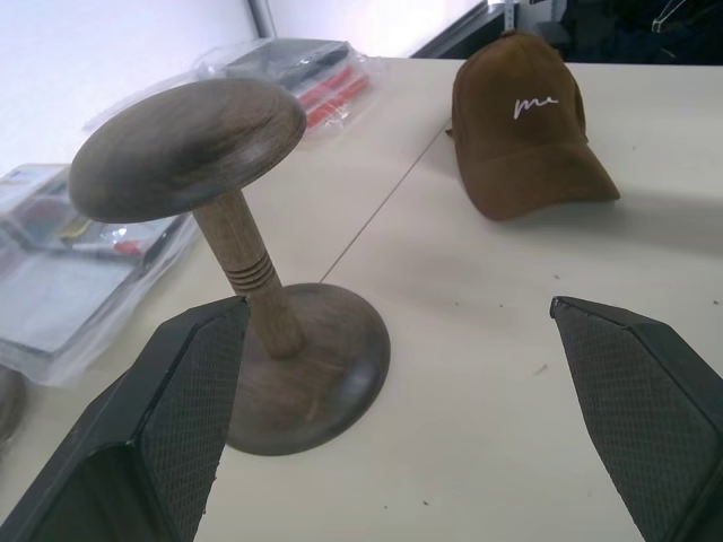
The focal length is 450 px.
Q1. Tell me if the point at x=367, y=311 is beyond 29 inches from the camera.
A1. no

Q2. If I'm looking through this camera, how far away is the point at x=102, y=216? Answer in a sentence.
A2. The depth is 7.2 inches.

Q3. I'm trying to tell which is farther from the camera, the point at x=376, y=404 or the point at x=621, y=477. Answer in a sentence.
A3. The point at x=376, y=404 is the more distant one.

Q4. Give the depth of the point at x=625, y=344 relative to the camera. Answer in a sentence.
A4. It's 3.0 inches away.

